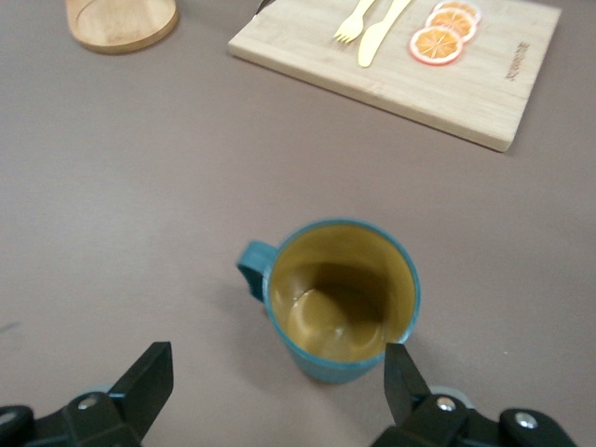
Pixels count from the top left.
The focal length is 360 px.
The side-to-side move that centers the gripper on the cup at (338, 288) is 3.9cm right.
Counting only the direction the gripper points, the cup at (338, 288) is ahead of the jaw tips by 12.0cm.
